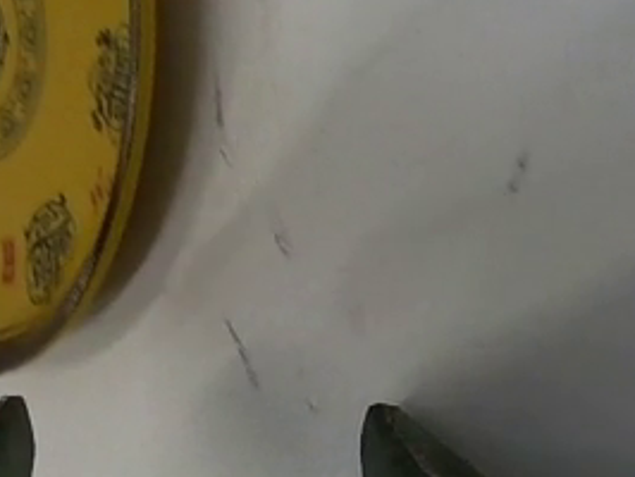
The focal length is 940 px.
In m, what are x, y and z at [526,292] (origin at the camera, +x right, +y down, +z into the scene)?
(0.028, 0.008, 0.130)

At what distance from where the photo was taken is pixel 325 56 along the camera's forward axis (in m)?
0.149

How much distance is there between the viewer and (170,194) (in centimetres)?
17.6

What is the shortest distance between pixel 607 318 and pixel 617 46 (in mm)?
34

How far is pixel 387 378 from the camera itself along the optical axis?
14.6cm

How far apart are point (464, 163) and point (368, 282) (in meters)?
0.025

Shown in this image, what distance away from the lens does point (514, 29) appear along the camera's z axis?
12.8cm

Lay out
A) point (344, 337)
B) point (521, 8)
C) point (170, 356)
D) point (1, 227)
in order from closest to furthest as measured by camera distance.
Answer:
1. point (521, 8)
2. point (344, 337)
3. point (170, 356)
4. point (1, 227)

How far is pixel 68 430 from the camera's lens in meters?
0.207

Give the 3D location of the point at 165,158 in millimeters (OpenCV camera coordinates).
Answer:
(-29, -15, 176)

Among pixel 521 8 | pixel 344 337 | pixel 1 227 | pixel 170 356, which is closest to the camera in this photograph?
pixel 521 8

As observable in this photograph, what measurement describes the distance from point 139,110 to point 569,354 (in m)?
0.084

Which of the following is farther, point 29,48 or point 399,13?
point 29,48

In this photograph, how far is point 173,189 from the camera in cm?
17.6

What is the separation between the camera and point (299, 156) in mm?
155

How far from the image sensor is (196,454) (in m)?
0.178

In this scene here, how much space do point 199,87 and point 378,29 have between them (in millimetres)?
40

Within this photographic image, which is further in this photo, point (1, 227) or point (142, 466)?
point (1, 227)

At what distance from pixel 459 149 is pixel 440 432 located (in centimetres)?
4.2

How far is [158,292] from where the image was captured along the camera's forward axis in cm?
18.2

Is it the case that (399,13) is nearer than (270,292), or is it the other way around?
(399,13)

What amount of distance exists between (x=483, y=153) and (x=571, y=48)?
18mm

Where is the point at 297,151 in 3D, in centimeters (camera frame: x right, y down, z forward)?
(-0.4, -1.4, 15.5)
